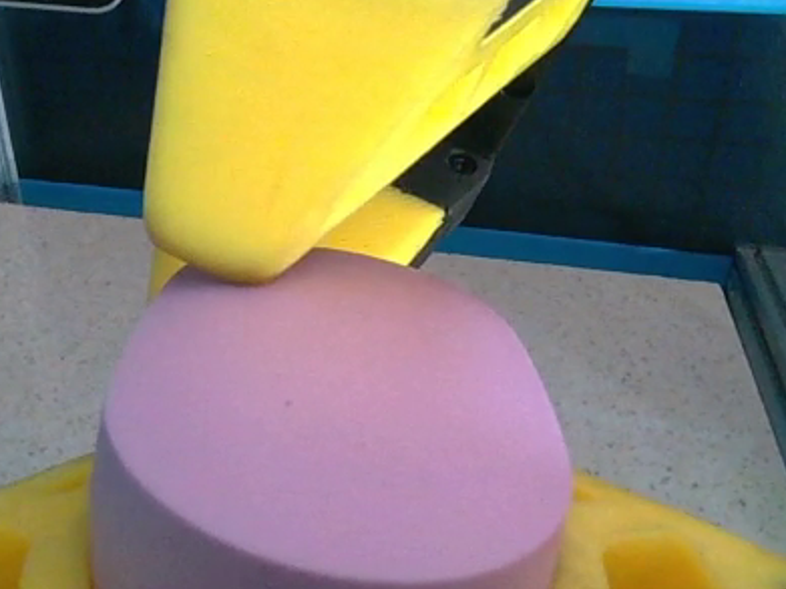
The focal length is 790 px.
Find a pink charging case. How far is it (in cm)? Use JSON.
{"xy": [332, 467], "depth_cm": 5.6}
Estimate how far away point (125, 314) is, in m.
0.59
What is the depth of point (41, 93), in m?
0.79
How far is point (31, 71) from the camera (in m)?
0.78
